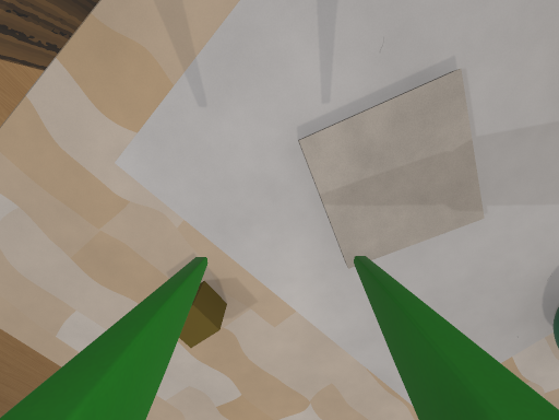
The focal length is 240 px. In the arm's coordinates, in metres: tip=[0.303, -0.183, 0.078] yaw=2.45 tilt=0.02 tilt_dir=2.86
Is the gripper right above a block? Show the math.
Block: pixel (203, 316)
Going straight down, the gripper lands at: (278, 210)
Gap right in the image ≈ -0.057 m
Gap up in the image ≈ -0.073 m
Image right, in the arm's axes = (cos(yaw), sin(yaw)) = (cos(2.45), sin(2.45)) = (-0.770, 0.638)
Image up, in the arm's axes = (-sin(yaw), cos(yaw)) = (-0.638, -0.770)
Move = gap right × image right + gap up × image up = -0.057 × (-0.770, 0.638) + (-0.073) × (-0.638, -0.770) = (0.090, 0.020) m
New position = tip + move = (0.303, -0.183) + (0.090, 0.020) = (0.393, -0.163) m
Length of the move = √(0.090² + 0.020²) = 0.092 m
Lined up (within 0.02 m)? 0.092 ≥ 0.02, so no
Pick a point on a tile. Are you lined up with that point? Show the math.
Tile: pixel (397, 171)
Going straight down, the gripper lands at: (278, 210)
Gap right in the image ≈ 0.084 m
Gap up in the image ≈ 0.030 m
Image right, in the arm's axes = (cos(yaw), sin(yaw)) = (cos(2.45), sin(2.45)) = (-0.770, 0.638)
Image up, in the arm's axes = (-sin(yaw), cos(yaw)) = (-0.638, -0.770)
Move = gap right × image right + gap up × image up = 0.084 × (-0.770, 0.638) + 0.030 × (-0.638, -0.770) = (-0.084, 0.030) m
New position = tip + move = (0.303, -0.183) + (-0.084, 0.030) = (0.219, -0.153) m
Length of the move = √((-0.084)² + 0.030²) = 0.089 m
Lined up (within 0.02 m)? 0.089 ≥ 0.02, so no
